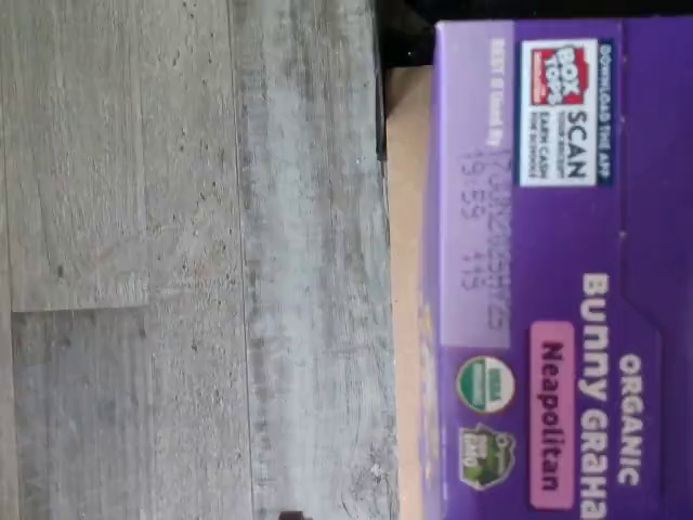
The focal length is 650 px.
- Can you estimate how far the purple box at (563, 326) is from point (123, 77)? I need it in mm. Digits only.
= 358
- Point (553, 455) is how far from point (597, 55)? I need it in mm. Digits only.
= 68
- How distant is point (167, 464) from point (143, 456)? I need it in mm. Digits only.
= 15
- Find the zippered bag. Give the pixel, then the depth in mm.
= Can't see any zippered bag.
